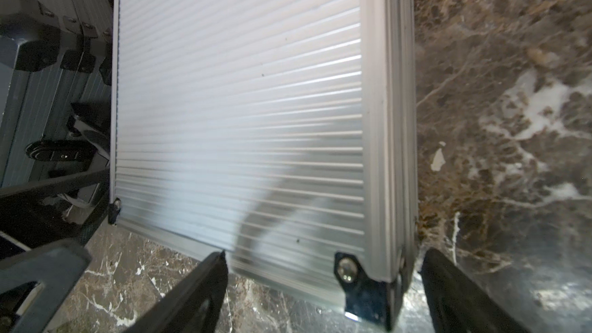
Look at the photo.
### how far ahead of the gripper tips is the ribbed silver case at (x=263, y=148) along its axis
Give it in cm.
Looks like 2.1 centimetres.

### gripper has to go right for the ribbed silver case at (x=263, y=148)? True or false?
False

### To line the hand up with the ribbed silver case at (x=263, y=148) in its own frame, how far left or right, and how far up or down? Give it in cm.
It's 2.6 centimetres to the left and 3.9 centimetres up.

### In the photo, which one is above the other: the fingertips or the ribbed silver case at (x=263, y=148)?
In the photo, the ribbed silver case at (x=263, y=148) is above the fingertips.

